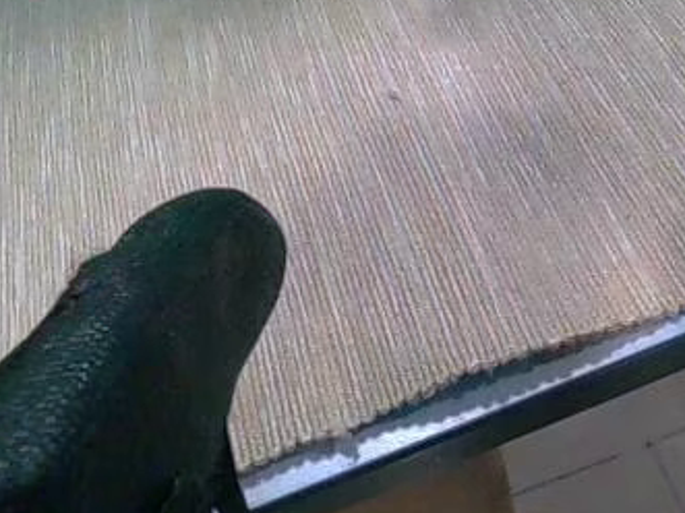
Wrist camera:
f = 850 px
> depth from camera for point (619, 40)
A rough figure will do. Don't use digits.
Nineteen centimetres
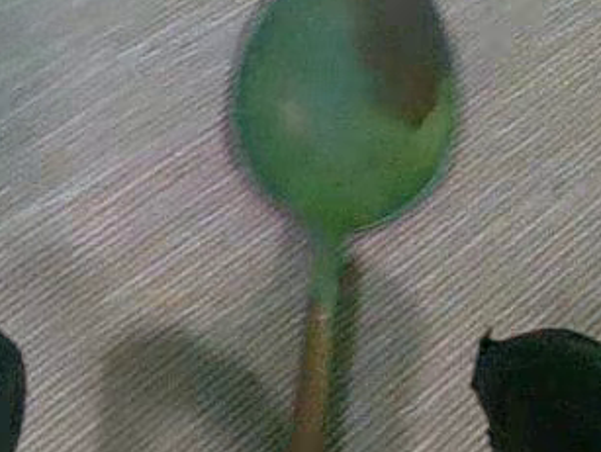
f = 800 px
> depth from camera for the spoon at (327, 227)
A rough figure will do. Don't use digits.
Fourteen centimetres
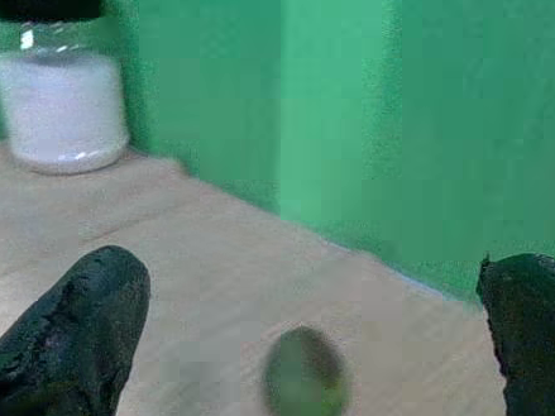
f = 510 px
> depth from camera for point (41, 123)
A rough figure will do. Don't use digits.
Forty-four centimetres
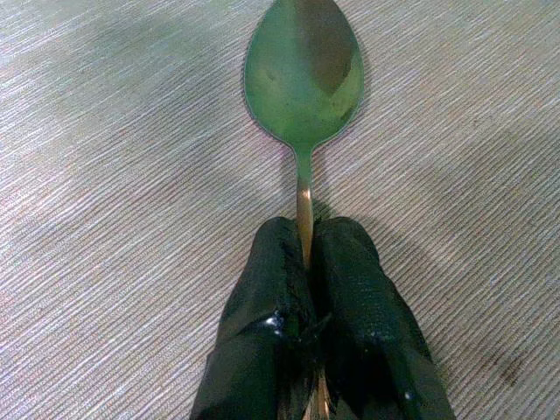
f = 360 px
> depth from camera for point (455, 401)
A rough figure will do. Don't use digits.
Nine centimetres
